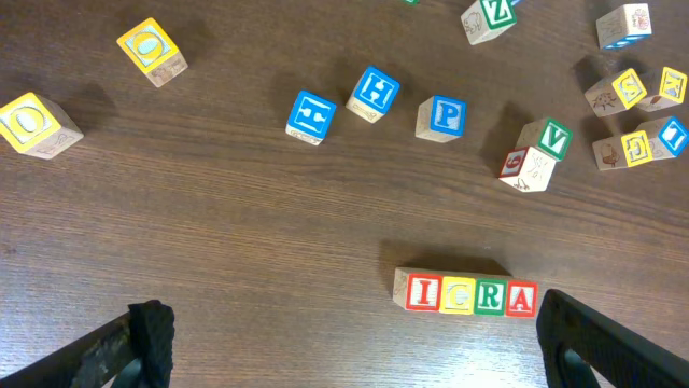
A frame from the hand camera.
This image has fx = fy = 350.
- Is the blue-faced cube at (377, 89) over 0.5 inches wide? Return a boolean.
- True
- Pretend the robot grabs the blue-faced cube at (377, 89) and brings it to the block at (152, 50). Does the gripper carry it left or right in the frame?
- Left
